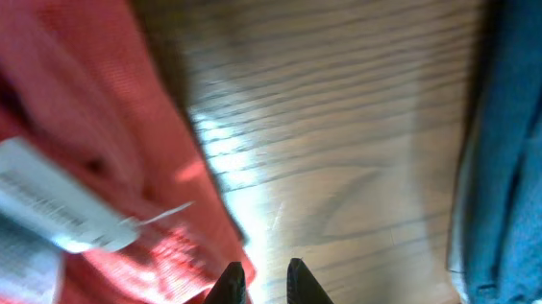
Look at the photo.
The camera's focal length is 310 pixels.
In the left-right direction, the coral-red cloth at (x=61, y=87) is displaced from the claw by 2.5 inches to the left.
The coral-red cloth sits 3.8 inches from the camera.
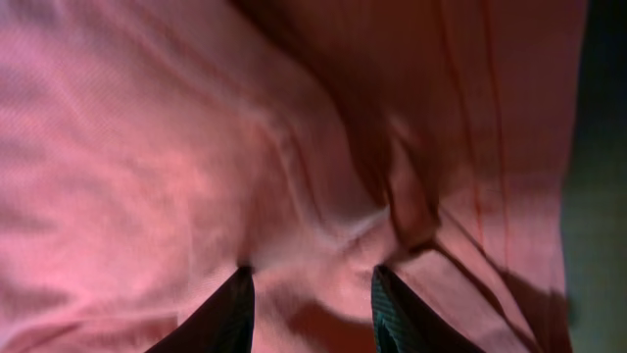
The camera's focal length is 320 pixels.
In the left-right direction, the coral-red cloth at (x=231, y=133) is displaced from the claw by 0.7 inches to the left.
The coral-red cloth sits 2.9 inches from the camera.
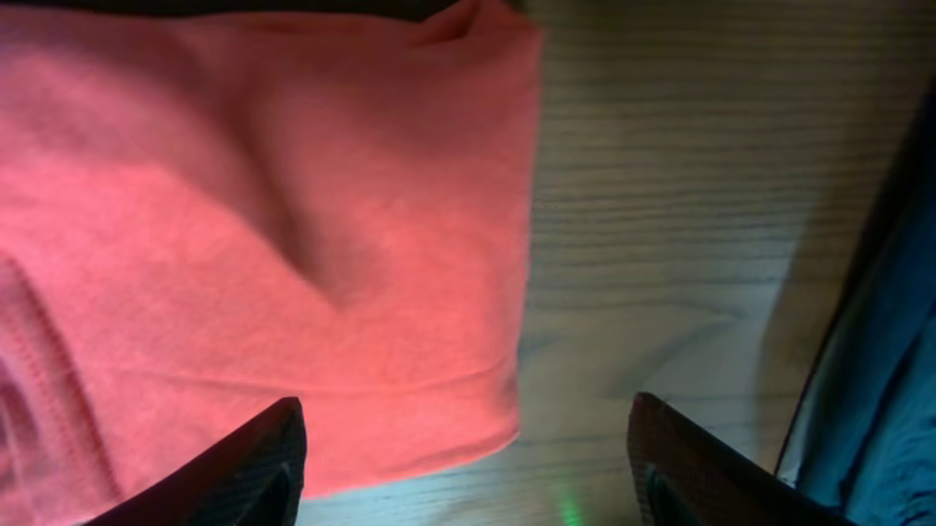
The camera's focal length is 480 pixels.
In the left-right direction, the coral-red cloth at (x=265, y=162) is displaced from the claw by 1.7 inches to the left.
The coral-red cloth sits 4.1 inches from the camera.
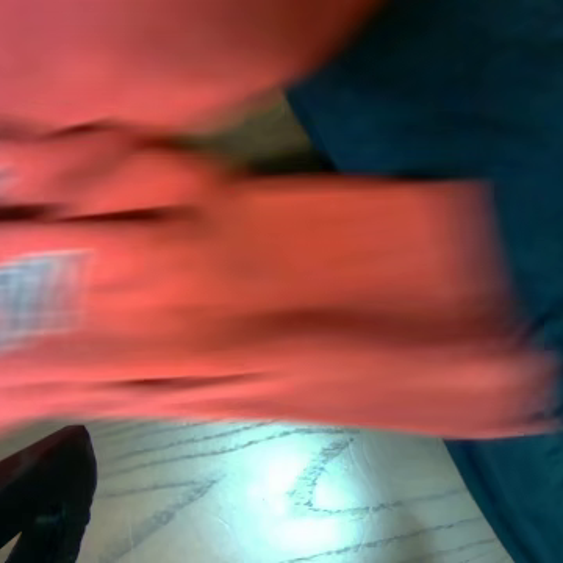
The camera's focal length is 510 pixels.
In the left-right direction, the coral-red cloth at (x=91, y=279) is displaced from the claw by 5.3 inches to the left.
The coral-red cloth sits 10.6 inches from the camera.
